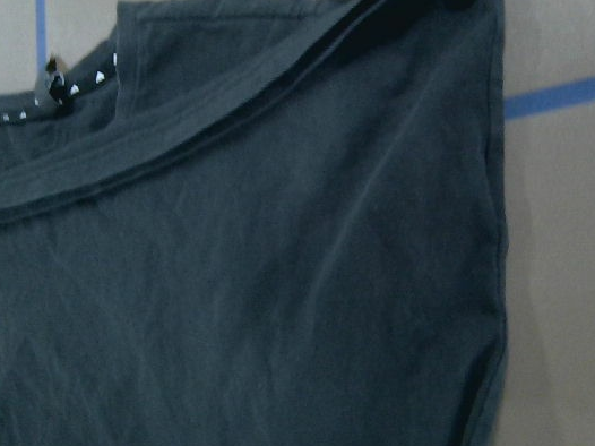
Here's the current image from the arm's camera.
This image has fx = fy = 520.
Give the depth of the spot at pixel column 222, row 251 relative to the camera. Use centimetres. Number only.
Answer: 28.0
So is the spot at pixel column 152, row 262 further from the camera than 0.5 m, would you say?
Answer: no
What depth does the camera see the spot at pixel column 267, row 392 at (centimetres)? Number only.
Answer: 25.3
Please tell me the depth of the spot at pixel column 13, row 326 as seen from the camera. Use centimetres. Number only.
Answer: 35.9
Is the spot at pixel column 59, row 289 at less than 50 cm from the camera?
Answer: yes
